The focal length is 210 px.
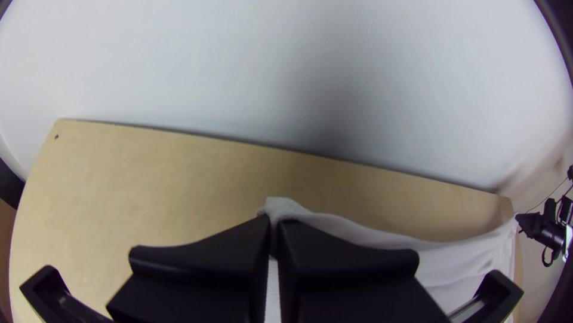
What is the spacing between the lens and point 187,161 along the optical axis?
0.546ft

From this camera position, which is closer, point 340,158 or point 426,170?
point 340,158

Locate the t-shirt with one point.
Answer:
(340,227)

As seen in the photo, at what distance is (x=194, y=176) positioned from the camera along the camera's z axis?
161mm

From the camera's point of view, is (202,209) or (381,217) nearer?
(202,209)

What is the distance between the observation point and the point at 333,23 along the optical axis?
108 millimetres

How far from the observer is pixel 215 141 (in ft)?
0.60

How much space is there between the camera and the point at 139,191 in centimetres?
14.1

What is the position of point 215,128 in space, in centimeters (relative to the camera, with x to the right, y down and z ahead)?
(-5.6, -3.5, 19.5)

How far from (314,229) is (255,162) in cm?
11.4

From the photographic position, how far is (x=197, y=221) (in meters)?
0.14

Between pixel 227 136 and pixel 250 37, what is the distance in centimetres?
10.7

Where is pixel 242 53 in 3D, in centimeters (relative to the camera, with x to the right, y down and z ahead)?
(-2.2, -7.7, 13.0)

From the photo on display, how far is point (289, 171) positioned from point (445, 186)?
264mm

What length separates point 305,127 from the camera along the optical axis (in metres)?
0.20

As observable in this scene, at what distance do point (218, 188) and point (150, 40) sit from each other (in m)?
0.13

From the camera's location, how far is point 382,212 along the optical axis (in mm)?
185

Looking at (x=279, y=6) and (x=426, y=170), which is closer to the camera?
(x=279, y=6)
